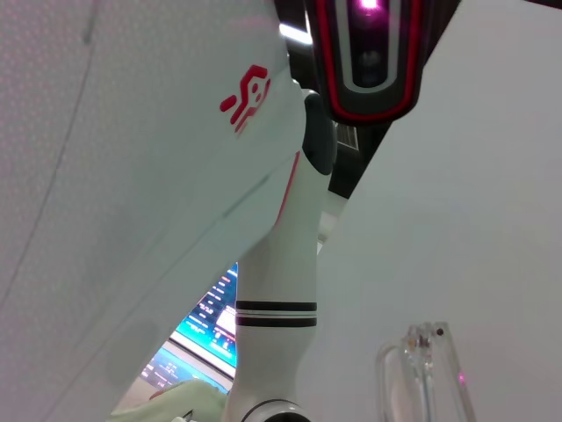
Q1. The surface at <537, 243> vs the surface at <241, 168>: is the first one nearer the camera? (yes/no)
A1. no

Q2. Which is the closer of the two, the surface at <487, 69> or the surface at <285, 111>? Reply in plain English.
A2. Weighing the surface at <487, 69> against the surface at <285, 111> for camera distance, the nearer is the surface at <285, 111>.

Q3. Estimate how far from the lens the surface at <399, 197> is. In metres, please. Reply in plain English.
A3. The distance between the lens and the surface at <399, 197> is 0.830 metres.

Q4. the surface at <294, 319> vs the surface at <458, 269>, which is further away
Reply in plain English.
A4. Ranking the surface at <294, 319> and the surface at <458, 269> by depth, the farther comes out as the surface at <458, 269>.

